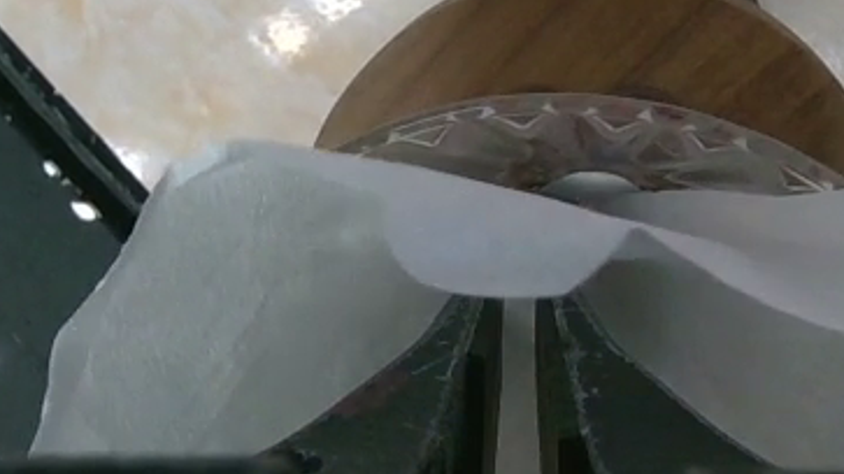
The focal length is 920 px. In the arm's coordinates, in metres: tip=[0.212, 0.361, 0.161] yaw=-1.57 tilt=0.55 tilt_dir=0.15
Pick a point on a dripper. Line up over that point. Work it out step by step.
Dripper: pixel (601, 73)
Where the gripper would land: (565, 73)
Offset right in the picture ~ 0.012 m
Offset up in the picture ~ 0.036 m
Picture right, in the arm's axes = (cos(yaw), sin(yaw)) = (cos(-1.57), sin(-1.57)) = (0.001, -1.000)
Picture up, in the arm's axes = (-sin(yaw), cos(yaw)) = (1.000, 0.001)
Move = offset right * picture right + offset up * picture up = 0.012 * (0.001, -1.000) + 0.036 * (1.000, 0.001) = (0.036, -0.012) m
Target = tip + move = (0.212, 0.361) + (0.036, -0.012) = (0.248, 0.349) m
Distance to move = sqrt(0.036**2 + (-0.012)**2) = 0.038 m
Lined up already (within 0.02 m)? 0.038 >= 0.02, so no
